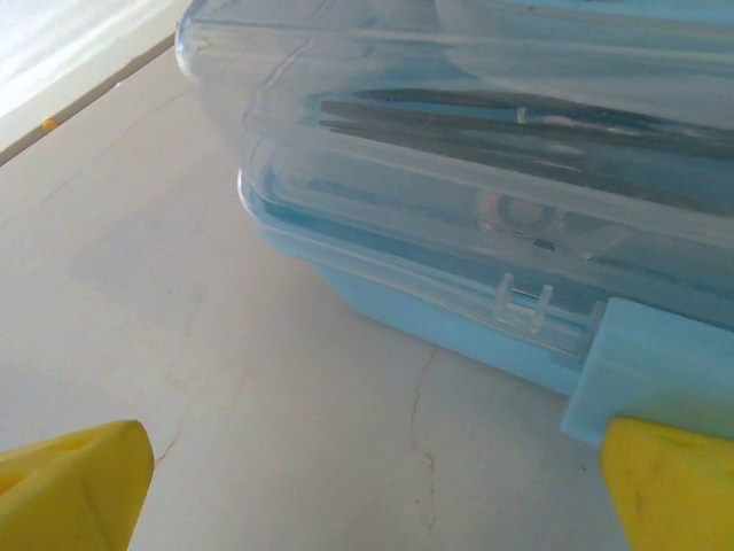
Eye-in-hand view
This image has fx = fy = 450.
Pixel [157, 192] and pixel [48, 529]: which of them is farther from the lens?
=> Pixel [157, 192]
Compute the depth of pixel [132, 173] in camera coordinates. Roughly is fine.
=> 28 centimetres
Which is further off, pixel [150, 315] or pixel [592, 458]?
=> Pixel [150, 315]
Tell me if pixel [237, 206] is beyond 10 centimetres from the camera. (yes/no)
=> Yes
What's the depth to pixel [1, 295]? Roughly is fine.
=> 26 centimetres
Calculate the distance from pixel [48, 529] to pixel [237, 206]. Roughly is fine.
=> 19 centimetres
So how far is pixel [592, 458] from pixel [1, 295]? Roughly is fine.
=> 32 centimetres
